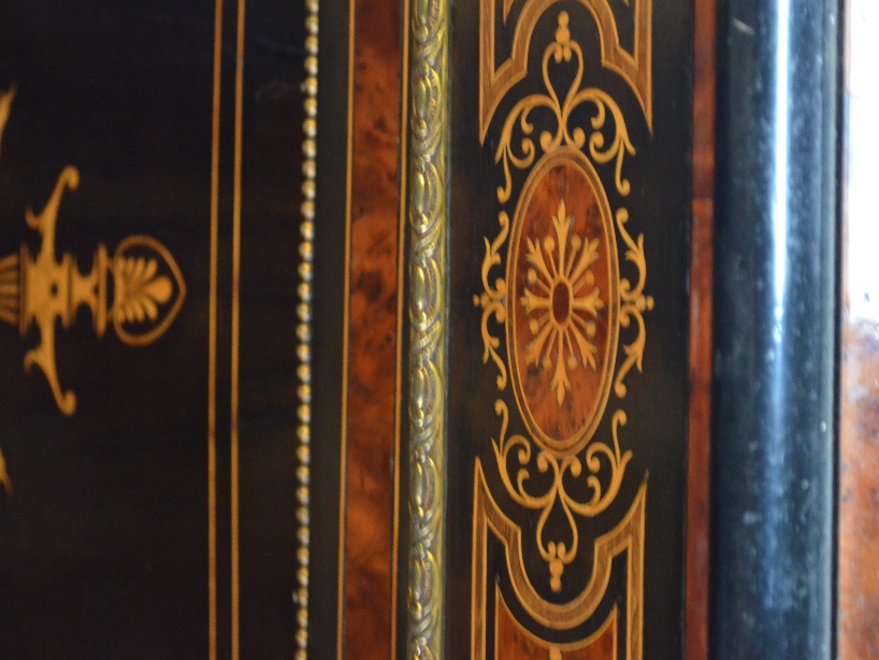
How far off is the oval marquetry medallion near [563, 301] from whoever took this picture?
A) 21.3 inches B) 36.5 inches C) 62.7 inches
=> A)
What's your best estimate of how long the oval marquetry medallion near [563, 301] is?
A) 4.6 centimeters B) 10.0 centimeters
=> B)
